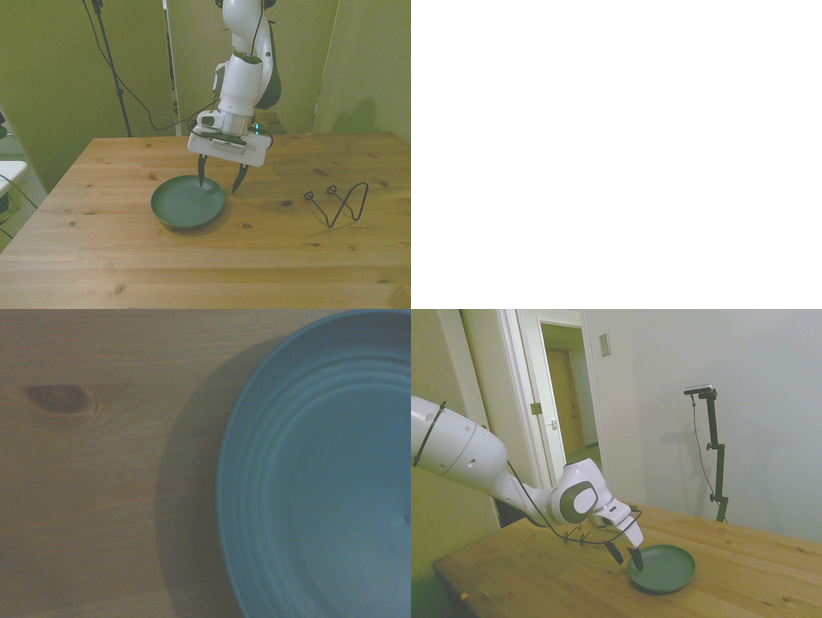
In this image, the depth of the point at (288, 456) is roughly 18.4 centimetres.
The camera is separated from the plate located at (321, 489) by 18.4 centimetres.
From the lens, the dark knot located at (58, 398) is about 17.3 centimetres away.
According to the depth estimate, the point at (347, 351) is 19.4 centimetres from the camera.
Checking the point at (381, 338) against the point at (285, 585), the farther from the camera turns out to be the point at (381, 338).
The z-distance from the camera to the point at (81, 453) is 16.8 centimetres.
